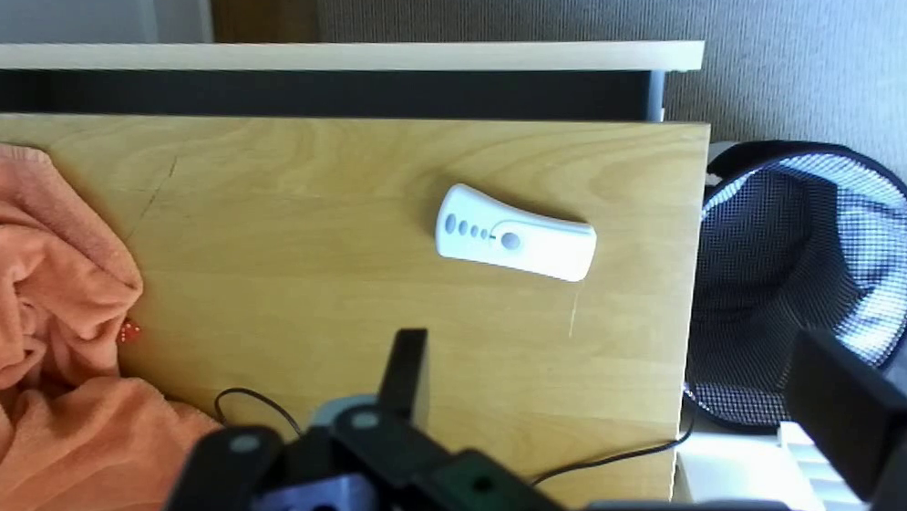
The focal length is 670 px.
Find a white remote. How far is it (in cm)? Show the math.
Location: (520, 237)
Opposite edges: (436, 217), (595, 248)
Size in the image = √((595 - 436)² + (248 - 217)²) = 162 px
Physical size ≈ 13.2 cm
Distance = focal length × physical size / size in the image = 670 × 13.2 / 162 = 54.6 cm
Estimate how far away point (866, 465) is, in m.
0.129
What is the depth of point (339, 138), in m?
0.572
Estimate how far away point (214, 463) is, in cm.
10.3
